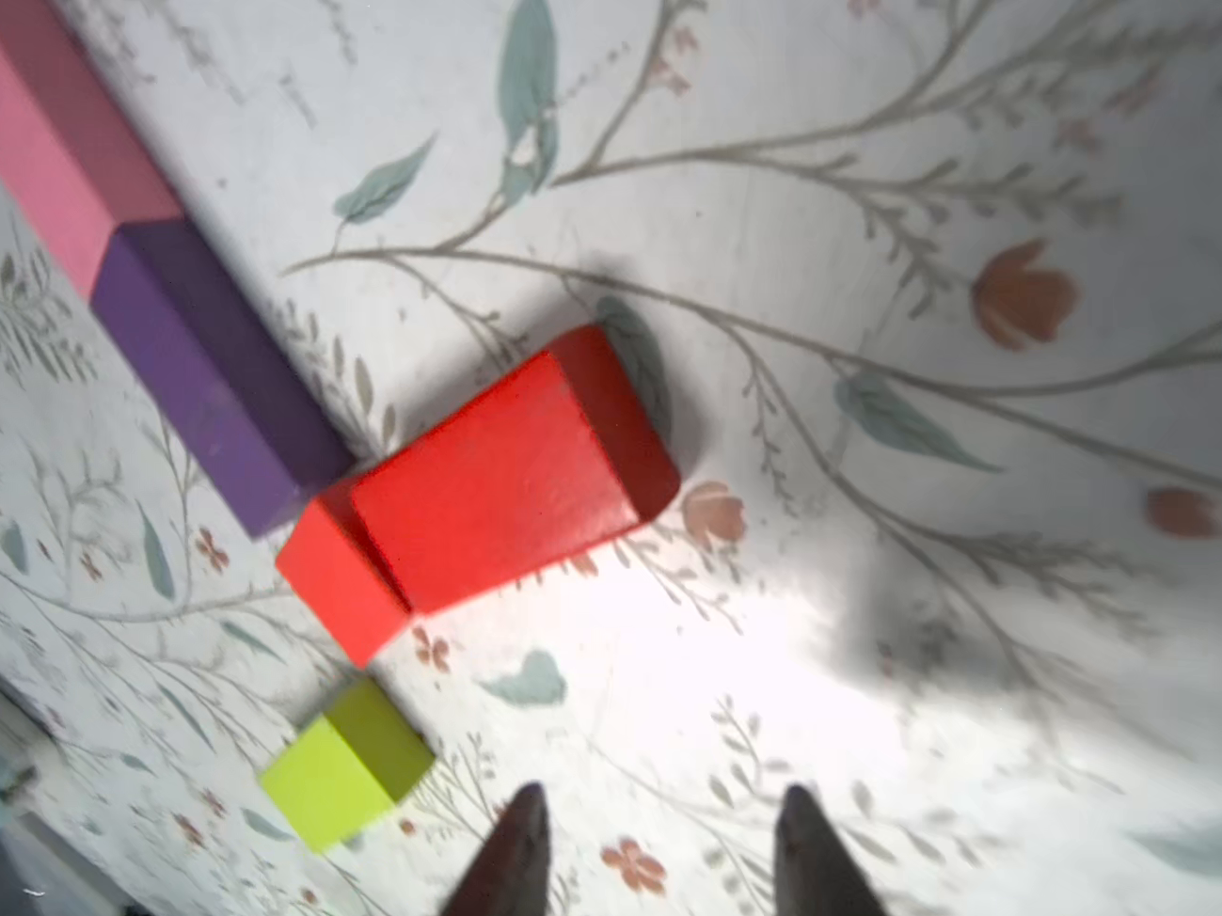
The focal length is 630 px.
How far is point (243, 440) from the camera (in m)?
0.13
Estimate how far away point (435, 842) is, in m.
0.19
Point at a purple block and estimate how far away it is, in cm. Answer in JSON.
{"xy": [213, 374], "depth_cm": 12.8}
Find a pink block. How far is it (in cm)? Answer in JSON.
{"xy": [37, 101], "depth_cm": 12.2}
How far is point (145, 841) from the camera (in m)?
0.32
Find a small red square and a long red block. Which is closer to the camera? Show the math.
Small red square: pixel (341, 581), depth ≈ 13.3 cm
Long red block: pixel (507, 462), depth ≈ 10.1 cm
Compare the depths: 10.1 < 13.3
Answer: long red block
